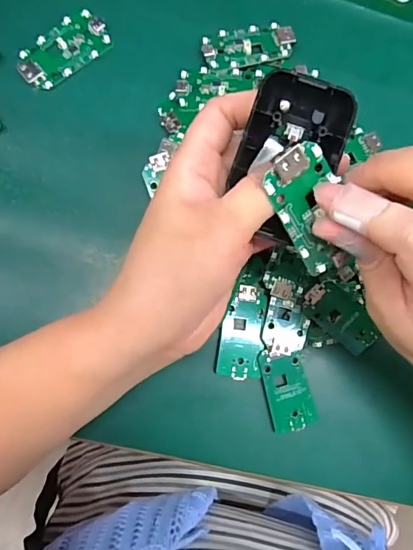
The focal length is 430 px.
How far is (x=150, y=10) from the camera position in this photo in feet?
1.014

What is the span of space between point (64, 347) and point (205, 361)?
0.387 ft

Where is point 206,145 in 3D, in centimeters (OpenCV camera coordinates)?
(0.0, -5.7, 19.8)

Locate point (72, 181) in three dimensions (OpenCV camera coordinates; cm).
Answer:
(-9.0, -6.2, 30.0)

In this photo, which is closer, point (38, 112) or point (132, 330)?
point (132, 330)

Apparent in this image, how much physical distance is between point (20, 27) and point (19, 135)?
0.235 feet

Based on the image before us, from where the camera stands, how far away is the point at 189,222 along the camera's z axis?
6.82 inches

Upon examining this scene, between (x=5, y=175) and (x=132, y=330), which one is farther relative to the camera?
(x=5, y=175)

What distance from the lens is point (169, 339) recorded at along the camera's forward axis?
18.1 centimetres

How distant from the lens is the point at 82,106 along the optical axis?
0.307m

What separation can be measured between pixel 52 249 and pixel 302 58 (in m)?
0.219

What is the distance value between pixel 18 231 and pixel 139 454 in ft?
0.714

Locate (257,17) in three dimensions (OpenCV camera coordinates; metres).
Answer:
(0.036, -0.180, 0.315)

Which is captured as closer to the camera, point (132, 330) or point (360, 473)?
point (132, 330)

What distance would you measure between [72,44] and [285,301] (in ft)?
0.739

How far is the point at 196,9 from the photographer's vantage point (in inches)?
12.25

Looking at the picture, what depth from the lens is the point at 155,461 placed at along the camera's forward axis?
14.41 inches

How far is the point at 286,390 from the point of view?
0.966 feet

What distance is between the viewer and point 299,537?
10.06 inches

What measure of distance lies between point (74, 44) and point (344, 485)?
0.366 metres

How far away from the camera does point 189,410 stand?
30.4 cm
